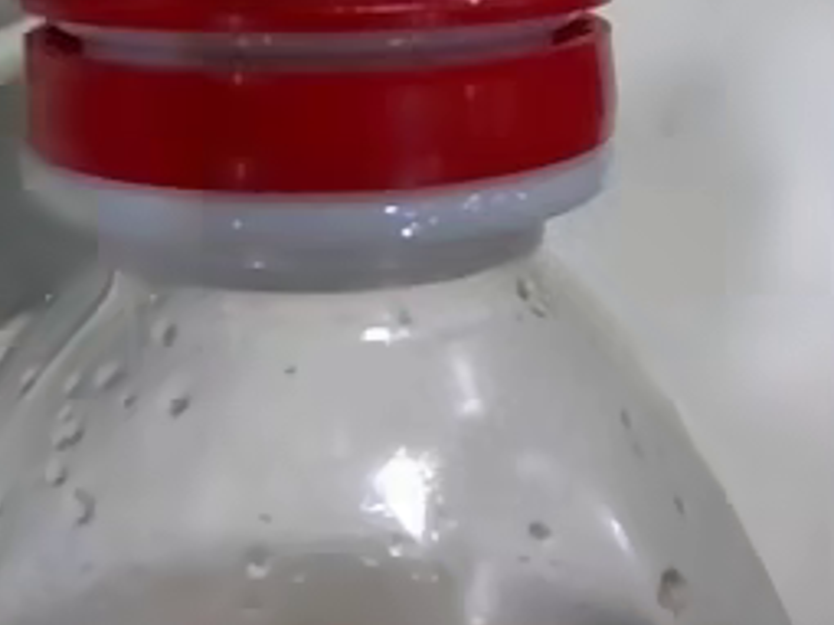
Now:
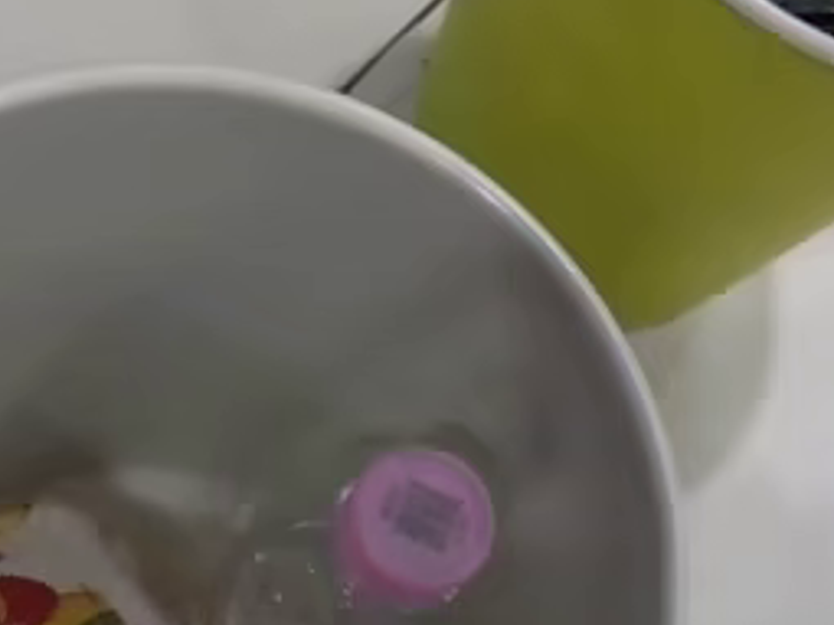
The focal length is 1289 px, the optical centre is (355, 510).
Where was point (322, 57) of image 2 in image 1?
out of view
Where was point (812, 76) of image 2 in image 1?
out of view
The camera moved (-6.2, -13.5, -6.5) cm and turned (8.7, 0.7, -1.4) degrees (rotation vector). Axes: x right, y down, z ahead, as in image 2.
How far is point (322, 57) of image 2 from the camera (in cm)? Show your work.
Match in image 1: out of view, so can't triangulate
Estimated depth ≈ 52.8 cm
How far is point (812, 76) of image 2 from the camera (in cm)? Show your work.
Match in image 1: out of view, so can't triangulate
Estimated depth ≈ 30.8 cm
